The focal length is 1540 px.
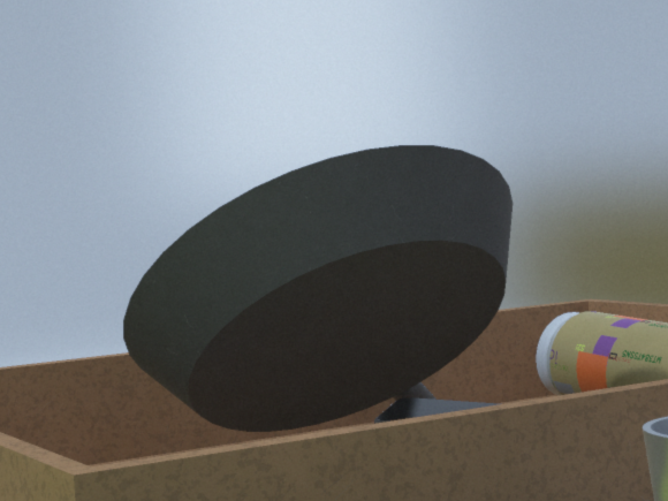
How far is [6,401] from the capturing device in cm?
100.9

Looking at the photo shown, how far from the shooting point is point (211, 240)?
31.37 inches

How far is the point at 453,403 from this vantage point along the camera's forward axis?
102.5cm

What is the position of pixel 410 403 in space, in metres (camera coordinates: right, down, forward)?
(0.051, 0.102, 1.025)

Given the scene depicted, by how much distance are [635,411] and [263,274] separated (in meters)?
0.200

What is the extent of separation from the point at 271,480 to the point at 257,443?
0.017 m

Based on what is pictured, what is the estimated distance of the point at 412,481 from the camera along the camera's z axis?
0.707m

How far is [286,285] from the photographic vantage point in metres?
0.792

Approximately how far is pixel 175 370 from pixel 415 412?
0.213 metres

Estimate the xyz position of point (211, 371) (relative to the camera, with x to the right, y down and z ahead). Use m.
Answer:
(-0.067, 0.066, 0.840)

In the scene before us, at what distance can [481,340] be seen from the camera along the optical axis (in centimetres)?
120.1

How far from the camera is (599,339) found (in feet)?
3.290

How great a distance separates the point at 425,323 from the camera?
2.907 ft

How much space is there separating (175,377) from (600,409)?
23.6cm

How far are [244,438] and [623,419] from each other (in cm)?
39.2

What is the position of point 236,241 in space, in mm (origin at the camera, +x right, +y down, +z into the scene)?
(-50, -5, 793)

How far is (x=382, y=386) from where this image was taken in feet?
3.073
